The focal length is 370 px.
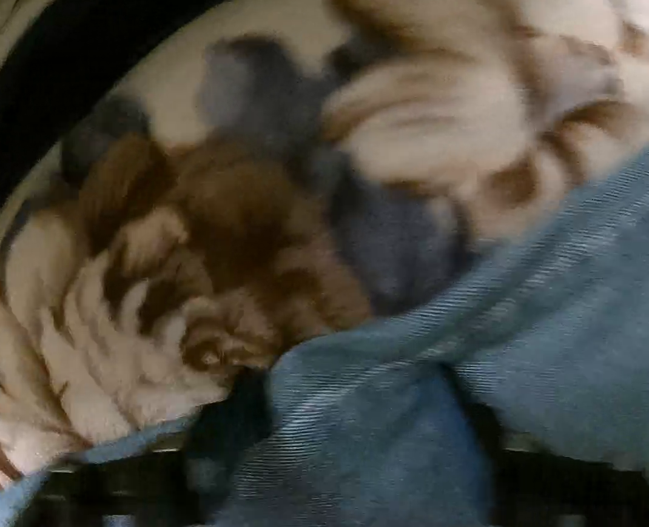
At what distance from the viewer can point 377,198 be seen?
10.4 cm

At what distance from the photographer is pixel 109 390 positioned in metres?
0.114

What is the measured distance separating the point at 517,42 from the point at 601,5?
5.9 cm

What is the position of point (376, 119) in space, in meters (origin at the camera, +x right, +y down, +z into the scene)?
(0.015, -0.041, 0.100)

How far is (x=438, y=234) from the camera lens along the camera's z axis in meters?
0.102

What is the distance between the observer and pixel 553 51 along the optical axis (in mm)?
97

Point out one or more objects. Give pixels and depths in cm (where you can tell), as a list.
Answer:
- pants (614, 285)
- black cloth (111, 42)
- cream blanket (432, 42): 9.9 cm

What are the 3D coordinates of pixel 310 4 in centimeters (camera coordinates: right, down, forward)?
(-0.6, -8.2, 9.7)

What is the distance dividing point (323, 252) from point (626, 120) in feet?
0.391

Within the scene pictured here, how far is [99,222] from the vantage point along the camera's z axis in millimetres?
106

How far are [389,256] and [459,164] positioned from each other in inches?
1.33

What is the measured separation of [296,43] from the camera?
100mm

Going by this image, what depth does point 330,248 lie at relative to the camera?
0.106 meters

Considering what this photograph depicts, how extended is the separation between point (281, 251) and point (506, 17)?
0.112m

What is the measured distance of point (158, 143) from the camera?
0.335ft
